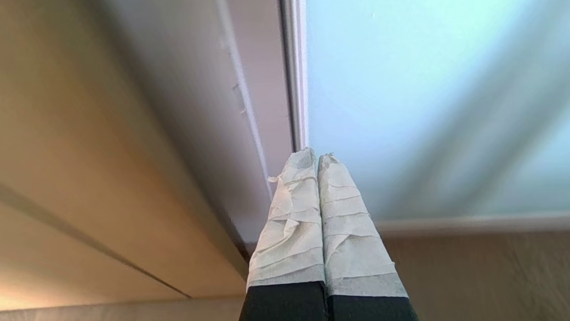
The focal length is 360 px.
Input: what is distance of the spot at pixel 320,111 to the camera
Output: 51.0 centimetres
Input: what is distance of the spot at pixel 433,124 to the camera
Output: 54.7 centimetres
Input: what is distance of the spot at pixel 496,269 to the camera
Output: 84.7 centimetres
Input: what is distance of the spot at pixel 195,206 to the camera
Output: 44.7 centimetres
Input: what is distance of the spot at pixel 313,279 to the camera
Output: 8.1 centimetres
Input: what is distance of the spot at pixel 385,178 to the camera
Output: 67.9 centimetres
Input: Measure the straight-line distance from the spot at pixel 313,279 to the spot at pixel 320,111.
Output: 44.2 centimetres
